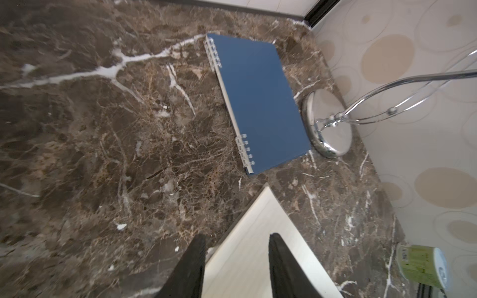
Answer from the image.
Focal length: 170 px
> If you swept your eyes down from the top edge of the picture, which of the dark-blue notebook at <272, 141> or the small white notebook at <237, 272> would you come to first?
the dark-blue notebook
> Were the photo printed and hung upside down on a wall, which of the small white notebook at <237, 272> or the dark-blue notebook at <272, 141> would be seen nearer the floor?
the dark-blue notebook
